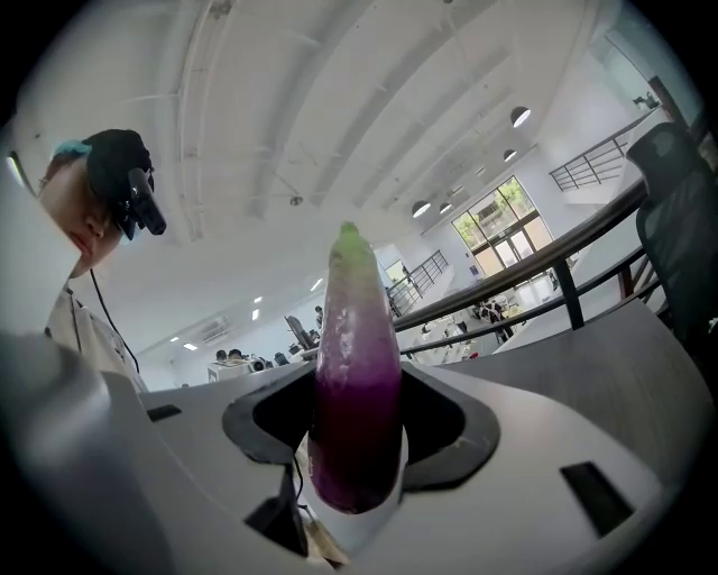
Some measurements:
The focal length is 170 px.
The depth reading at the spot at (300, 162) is two hundred forty-three centimetres.
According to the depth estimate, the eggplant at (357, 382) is seven centimetres from the camera.
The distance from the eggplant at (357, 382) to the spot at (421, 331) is five hundred twenty-six centimetres.
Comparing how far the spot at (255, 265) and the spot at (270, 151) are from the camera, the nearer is the spot at (270, 151).
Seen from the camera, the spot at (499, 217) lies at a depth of five hundred thirty-two centimetres.
